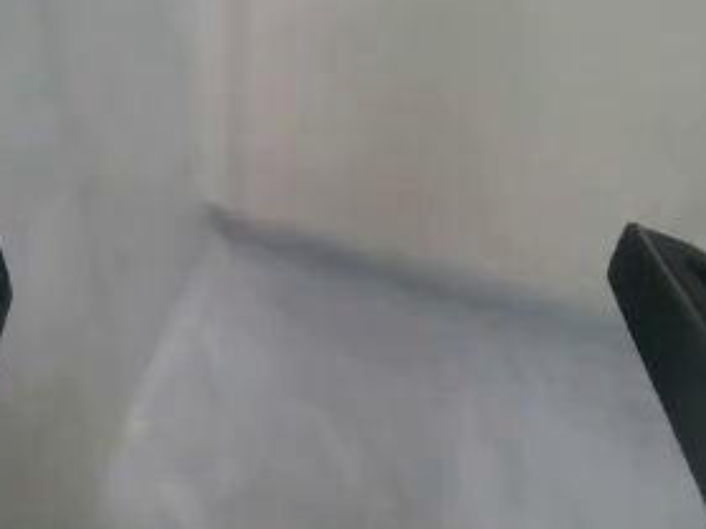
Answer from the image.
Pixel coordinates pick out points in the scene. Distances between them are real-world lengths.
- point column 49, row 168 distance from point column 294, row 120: 267 mm
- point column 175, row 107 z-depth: 659 mm
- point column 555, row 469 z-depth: 831 mm
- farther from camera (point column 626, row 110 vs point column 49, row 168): point column 626, row 110
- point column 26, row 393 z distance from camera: 551 mm
